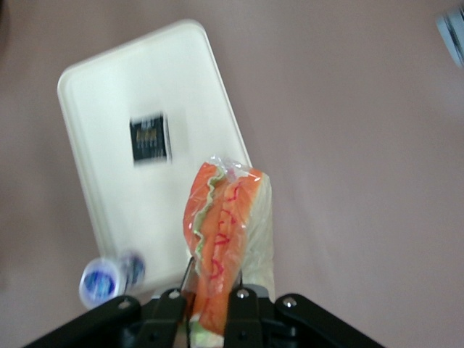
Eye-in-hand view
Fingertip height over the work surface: 27.1 cm.
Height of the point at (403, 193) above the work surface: 0.0 cm.
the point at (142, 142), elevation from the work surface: 3.0 cm.
